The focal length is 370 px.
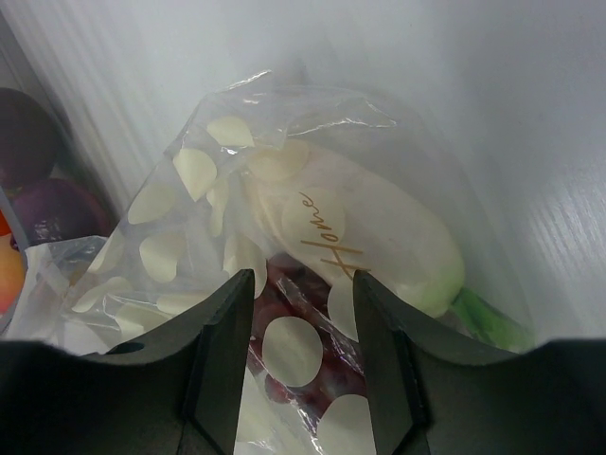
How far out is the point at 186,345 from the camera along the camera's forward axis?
0.07 meters

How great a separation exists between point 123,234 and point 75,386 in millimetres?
176

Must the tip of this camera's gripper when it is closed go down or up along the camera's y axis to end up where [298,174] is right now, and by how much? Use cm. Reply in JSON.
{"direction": "up", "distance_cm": 4.4}

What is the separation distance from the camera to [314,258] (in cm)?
15.4

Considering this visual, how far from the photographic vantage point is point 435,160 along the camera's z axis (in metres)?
0.18

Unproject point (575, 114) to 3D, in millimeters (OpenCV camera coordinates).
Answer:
(111, -49, 152)

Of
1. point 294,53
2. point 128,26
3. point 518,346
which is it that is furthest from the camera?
point 128,26

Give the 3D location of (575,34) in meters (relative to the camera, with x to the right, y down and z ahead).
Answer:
(0.108, -0.079, 0.147)

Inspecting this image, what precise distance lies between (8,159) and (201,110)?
19.0 centimetres

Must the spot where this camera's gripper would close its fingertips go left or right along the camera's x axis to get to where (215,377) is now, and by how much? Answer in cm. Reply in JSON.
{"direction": "left", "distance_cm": 2.0}

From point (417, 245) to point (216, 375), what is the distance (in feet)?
0.31

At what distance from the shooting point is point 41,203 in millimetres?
274

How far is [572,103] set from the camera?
152 millimetres

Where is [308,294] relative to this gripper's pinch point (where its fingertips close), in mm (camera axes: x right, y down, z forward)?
(2, 7, 5)

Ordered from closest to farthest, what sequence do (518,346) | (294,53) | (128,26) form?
(518,346) < (294,53) < (128,26)

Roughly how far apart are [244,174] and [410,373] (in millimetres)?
127

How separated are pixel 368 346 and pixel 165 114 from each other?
229 mm

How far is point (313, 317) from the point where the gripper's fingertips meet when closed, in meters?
0.02

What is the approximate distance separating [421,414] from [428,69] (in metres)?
0.16

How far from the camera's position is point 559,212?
0.16m

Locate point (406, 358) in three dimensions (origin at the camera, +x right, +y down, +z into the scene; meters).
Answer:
(0.020, 0.026, 0.075)

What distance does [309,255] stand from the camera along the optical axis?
15.5cm

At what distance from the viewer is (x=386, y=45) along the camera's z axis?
183mm

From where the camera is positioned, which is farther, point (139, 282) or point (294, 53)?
point (294, 53)

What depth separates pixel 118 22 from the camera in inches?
10.71

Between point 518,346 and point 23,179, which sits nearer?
point 518,346
